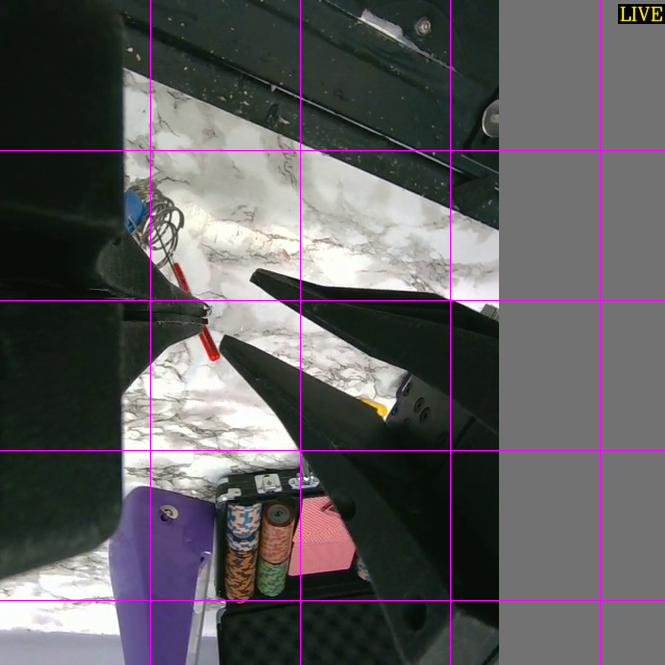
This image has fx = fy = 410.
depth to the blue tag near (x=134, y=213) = 33.4 cm.
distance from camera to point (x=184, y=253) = 35.9 cm.
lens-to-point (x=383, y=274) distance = 40.2 cm.
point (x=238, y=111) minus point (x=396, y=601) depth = 23.3 cm.
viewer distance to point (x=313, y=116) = 34.2 cm.
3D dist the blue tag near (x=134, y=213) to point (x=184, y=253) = 5.3 cm.
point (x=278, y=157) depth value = 33.6 cm.
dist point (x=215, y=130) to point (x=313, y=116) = 8.7 cm.
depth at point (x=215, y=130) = 31.9 cm.
